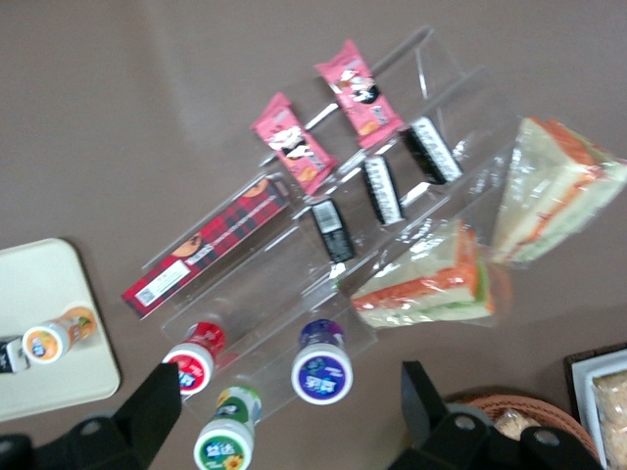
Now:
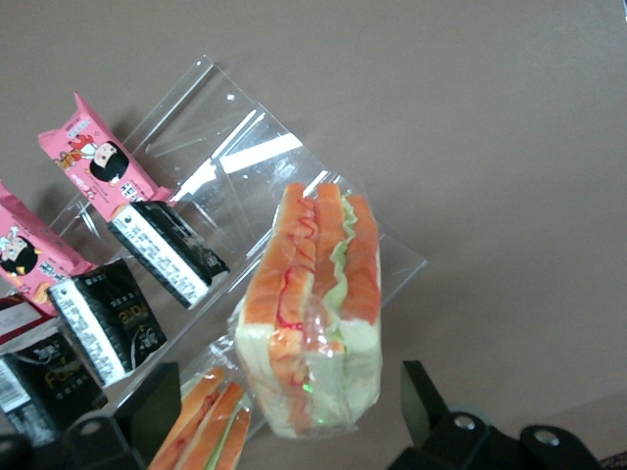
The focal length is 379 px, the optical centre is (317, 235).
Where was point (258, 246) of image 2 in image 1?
hidden
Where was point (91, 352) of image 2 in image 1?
[380, 203]
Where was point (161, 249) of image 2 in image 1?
[438, 146]
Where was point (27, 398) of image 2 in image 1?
[340, 226]
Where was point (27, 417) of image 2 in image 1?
[336, 238]
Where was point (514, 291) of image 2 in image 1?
[598, 220]
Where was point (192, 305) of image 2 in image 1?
[449, 181]
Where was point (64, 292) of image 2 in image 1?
[374, 164]
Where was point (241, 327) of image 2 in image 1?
[569, 166]
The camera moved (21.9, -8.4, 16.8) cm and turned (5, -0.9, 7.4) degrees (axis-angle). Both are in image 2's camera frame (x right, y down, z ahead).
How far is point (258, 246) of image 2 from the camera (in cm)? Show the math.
Match in image 1: hidden, so can't triangulate
Depth ~ 37.7 cm
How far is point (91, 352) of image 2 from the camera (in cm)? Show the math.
Match in image 1: (380, 203)
Lens distortion: small
With the camera's turn undone = (380, 203) rotated by (-5, 0.9, -7.4) degrees = (383, 228)
Parallax in x = 383 - 91 = 292 px
Pixels from centre = 383 - 317 = 66 px
Depth = (focal length * move right - pixels from centre * move ahead) / parallax = (379 * 21.9 - 66 * 16.8) / 292 = (8300.1 - 1108.8) / 292 = 7191.3 / 292 = 24.6 cm
